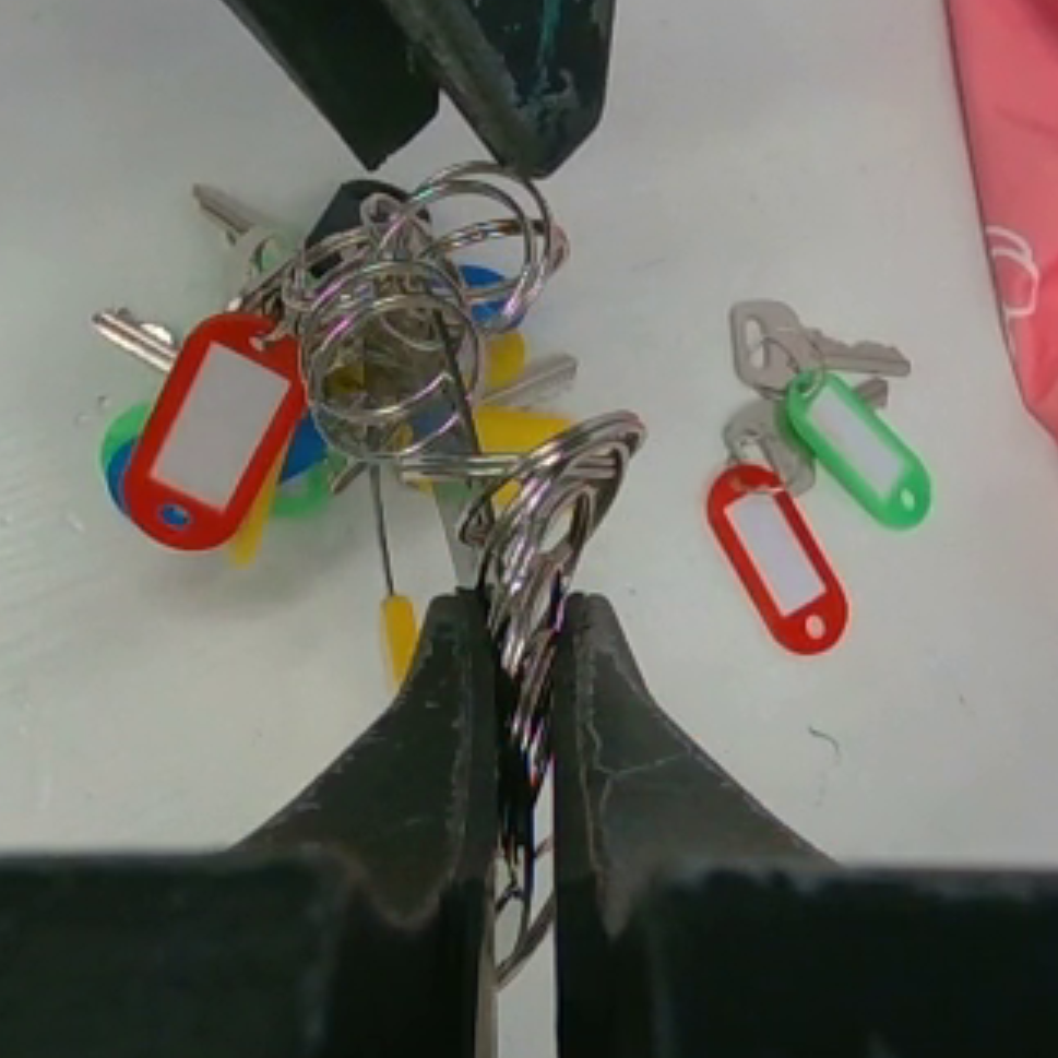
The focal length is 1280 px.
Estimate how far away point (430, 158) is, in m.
0.305
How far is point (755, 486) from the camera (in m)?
0.308
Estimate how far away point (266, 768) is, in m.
0.253
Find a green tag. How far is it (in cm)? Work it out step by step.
Position in the image: (853, 440)
Edges: (793, 382), (925, 514)
Span in the image = √((925 - 793)² + (514 - 382)²) = 187 px
Real span ≈ 4.8 cm
Depth = focal length · real span / span in the image = 1280 · 4.8 / 187 = 32.9 cm
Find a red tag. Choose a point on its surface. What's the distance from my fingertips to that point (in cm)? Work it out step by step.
Where the fingertips would meet: pixel (534, 620), depth ≈ 14.9 cm
Red tag: pixel (227, 414), depth ≈ 21.0 cm
Forward = object depth - fingertip depth = 21.0 - 14.9 = 6.1 cm
Right of the fingertips ≈ -5.1 cm
Down from the fingertips ≈ -2.7 cm
Distance = √(forward² + right² + down²) = √(6.1² + (-5.1)² + (-2.7)²) = 8.4 cm
